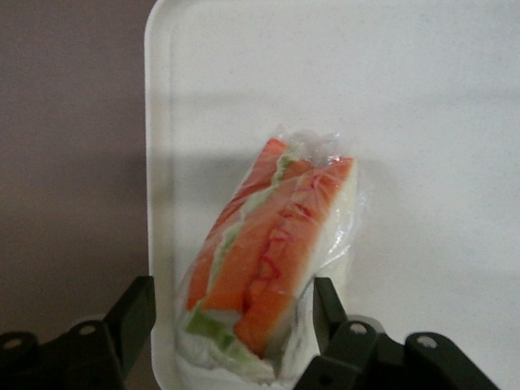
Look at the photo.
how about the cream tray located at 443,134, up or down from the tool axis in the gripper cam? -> Up.
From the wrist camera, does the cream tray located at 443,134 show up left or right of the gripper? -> Right.
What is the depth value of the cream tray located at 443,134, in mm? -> 191 mm.
